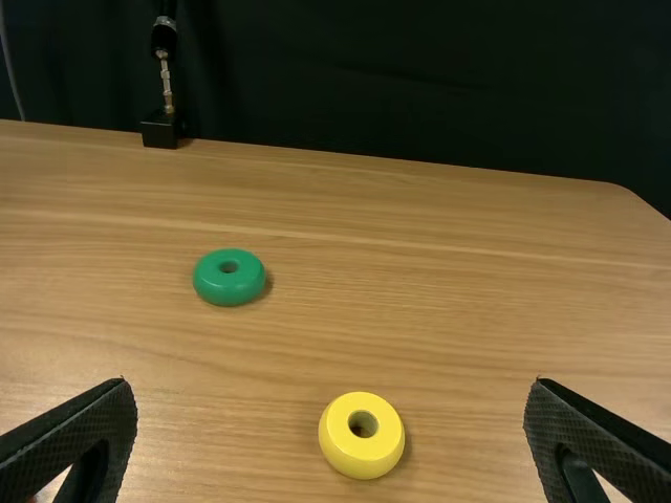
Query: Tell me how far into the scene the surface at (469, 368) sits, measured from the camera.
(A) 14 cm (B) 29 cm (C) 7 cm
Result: B
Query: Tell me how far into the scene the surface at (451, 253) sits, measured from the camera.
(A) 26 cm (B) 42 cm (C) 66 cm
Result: B
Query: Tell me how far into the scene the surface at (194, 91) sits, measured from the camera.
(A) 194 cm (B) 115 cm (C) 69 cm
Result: C
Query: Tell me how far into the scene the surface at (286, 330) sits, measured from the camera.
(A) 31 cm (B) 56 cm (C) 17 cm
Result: A
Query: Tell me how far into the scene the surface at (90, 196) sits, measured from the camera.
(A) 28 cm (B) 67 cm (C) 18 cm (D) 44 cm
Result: D
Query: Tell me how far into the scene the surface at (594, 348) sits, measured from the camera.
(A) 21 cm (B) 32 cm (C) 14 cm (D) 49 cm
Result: B
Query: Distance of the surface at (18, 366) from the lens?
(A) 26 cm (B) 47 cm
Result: A
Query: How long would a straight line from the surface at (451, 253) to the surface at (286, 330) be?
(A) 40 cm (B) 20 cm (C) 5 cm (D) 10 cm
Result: B
